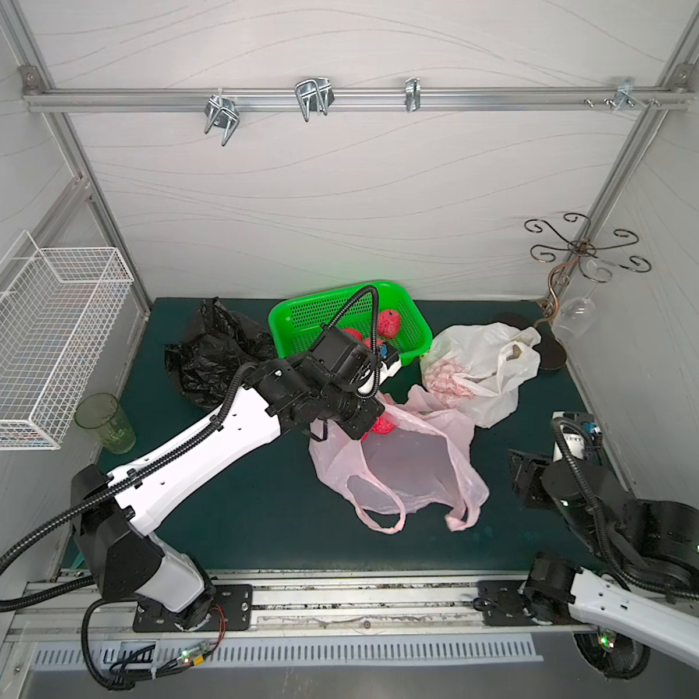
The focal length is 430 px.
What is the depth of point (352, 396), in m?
0.633
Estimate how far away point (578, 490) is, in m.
0.452
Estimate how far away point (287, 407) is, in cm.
49.0
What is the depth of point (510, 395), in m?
0.995
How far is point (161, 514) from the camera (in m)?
0.435
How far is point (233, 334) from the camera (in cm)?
99.9
